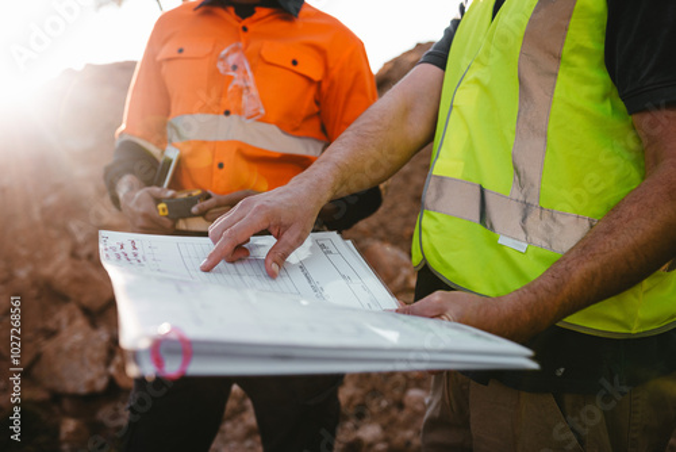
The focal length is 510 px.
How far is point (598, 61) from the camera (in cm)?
60.6
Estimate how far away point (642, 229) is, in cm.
54.1
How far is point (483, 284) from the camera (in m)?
0.69
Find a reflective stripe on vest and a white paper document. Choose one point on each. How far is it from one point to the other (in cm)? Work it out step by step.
Reflective stripe on vest: pixel (506, 214), depth ≈ 68.0 cm
White paper document: pixel (277, 313), depth ≈ 45.2 cm
Gap in the image plane ≈ 29.2 cm
Depth gap = 68.0 − 45.2 = 22.8 cm
Straight-line distance = √(gap in the image plane² + depth gap²) = √(29.2² + 22.8²) = 37.0 cm
